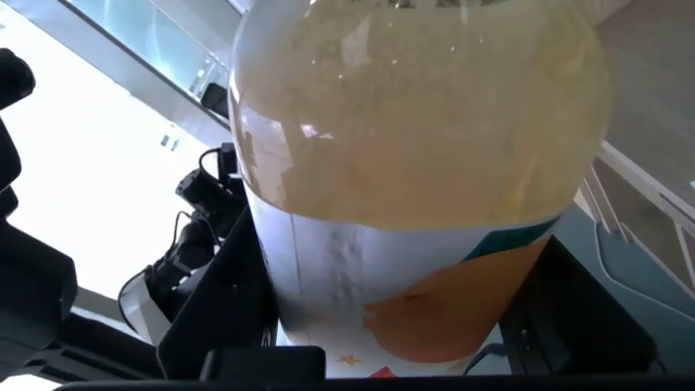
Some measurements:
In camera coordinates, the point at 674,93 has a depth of 0.508 m.
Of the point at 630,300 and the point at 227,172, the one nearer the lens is the point at 227,172.
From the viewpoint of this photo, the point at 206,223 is 0.571 m away.
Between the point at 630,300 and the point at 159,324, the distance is 1.101 m.
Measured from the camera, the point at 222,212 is 0.579 m away.
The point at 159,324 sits 0.579 m from the camera.
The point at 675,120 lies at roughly 0.487 m from the camera.
